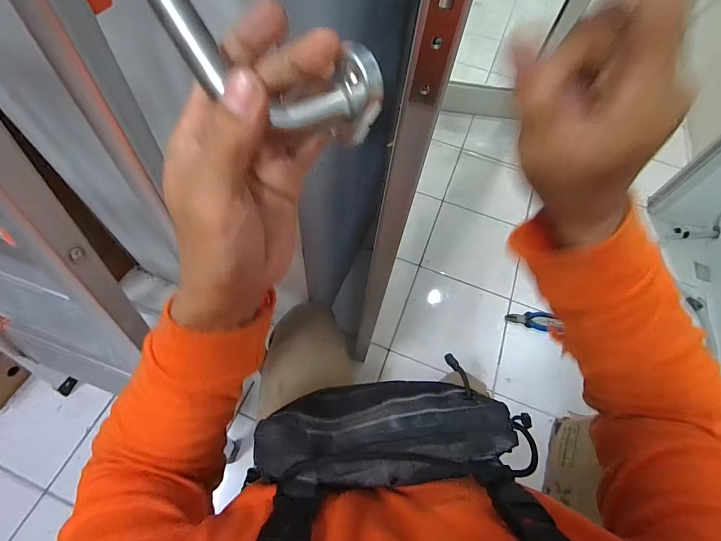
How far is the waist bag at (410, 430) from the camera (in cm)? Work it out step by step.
Edge pixels: (257, 424), (531, 419)
Real size ≈ 25.0 cm
Apparent size = √((531 - 257)² + (424 - 419)²) = 274 px
Focal length ≈ 360 px
Distance from the camera = focal length × real size / apparent size = 360 × 25.0 / 274 = 32.8 cm
